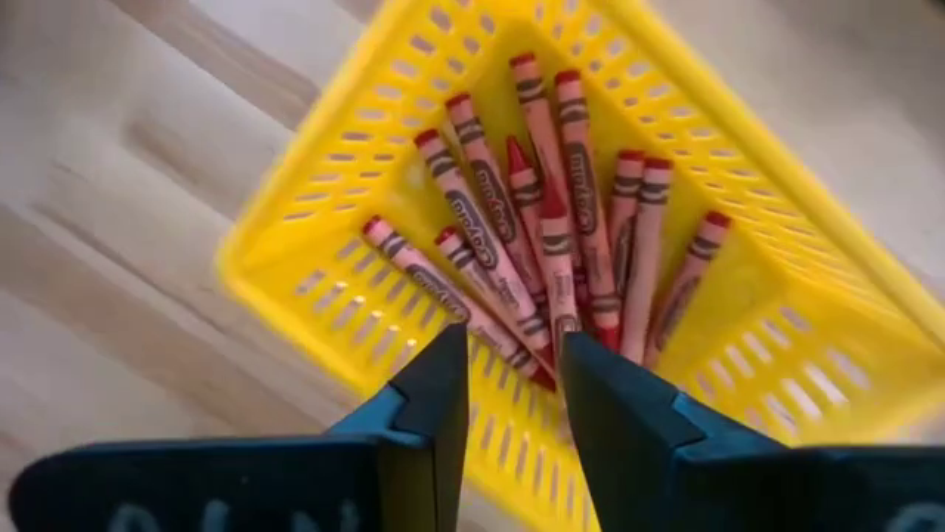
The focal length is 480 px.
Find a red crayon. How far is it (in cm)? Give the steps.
Pixel: (504, 216)
Edges: (455, 96), (539, 306)
Size in pixels = √((539 - 455)² + (306 - 96)²) = 226 px
Physical size ≈ 7.3 cm
Depth = focal length · physical size / size in pixels = 480 · 7.3 / 226 = 15.5 cm
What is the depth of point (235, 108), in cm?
16.6
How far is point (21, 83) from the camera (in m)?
0.17
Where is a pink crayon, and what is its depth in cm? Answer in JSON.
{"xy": [713, 229], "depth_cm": 15.0}
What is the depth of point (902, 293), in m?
0.11
